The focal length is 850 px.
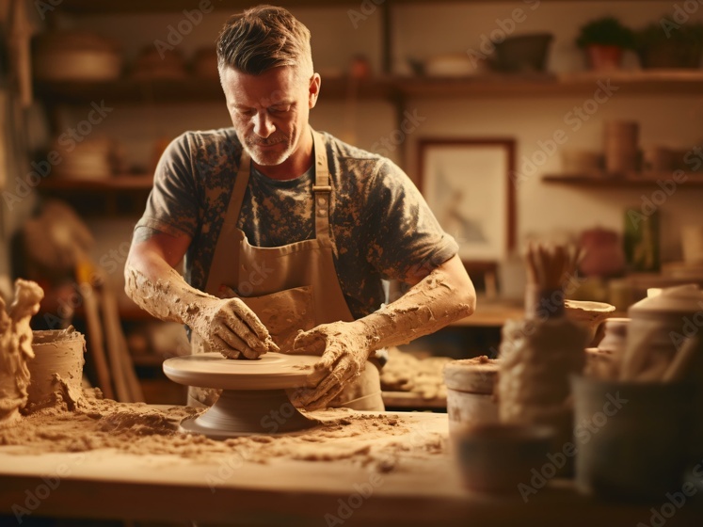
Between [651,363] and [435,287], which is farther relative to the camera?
[435,287]

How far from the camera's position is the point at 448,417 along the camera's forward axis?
85.8 inches

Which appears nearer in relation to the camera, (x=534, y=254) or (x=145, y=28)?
(x=534, y=254)

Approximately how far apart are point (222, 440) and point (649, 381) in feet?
3.27

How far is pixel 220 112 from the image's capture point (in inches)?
231

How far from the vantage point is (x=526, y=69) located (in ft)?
17.2

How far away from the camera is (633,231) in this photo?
545 centimetres

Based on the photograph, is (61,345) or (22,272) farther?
(22,272)

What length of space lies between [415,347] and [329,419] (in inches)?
112

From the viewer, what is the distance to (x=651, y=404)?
1.61 metres

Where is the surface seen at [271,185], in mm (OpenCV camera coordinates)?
(-273, -265, 2882)

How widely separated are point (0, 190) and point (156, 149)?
104 centimetres

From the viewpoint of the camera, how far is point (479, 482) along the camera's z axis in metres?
1.62

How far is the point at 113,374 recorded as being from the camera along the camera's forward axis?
533 cm

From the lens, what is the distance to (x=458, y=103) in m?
5.66

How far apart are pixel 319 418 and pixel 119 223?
3987 millimetres

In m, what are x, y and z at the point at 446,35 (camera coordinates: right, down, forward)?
(0.63, -1.52, 5.69)

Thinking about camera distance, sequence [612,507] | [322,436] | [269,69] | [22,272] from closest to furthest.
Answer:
1. [612,507]
2. [322,436]
3. [269,69]
4. [22,272]

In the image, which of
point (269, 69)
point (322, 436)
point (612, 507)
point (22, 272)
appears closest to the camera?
point (612, 507)

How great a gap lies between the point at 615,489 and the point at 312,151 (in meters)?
1.68

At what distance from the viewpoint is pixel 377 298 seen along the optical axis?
9.73 feet

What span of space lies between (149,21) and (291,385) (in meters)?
4.53

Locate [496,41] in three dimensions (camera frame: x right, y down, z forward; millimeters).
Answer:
(930, -1426, 5517)
